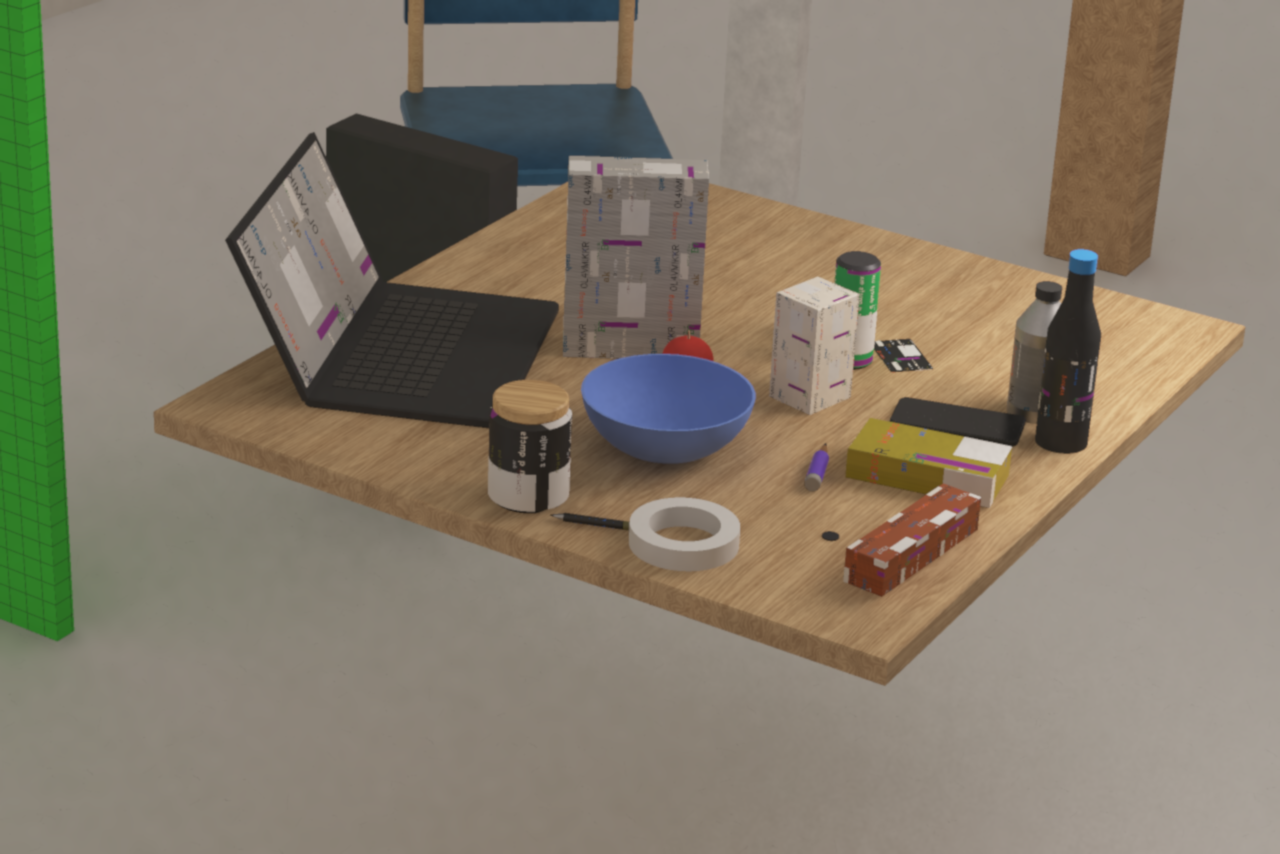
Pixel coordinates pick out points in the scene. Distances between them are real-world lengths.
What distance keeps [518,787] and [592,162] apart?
1.07 meters

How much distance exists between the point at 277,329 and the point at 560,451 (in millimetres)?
401

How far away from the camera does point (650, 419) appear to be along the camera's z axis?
3.27 m

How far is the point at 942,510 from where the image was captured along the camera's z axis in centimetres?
303.5

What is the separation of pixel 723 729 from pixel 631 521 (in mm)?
1232

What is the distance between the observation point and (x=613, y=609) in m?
4.49

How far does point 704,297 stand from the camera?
359.5 centimetres

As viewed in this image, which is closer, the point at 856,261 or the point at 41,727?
the point at 856,261

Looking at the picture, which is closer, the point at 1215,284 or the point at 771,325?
the point at 771,325

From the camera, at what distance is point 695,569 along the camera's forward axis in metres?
2.98

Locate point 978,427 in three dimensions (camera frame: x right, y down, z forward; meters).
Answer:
(0.385, 0.001, 3.286)

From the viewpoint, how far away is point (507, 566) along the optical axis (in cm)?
459.5

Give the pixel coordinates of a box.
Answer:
(927, 460)

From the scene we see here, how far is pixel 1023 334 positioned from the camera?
10.768 feet

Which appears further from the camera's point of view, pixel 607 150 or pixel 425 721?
pixel 607 150

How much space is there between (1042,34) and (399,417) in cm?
408.4

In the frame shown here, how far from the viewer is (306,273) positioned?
11.025 feet

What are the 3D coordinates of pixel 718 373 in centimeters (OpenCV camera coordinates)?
(8.9, -6.1, 326.9)
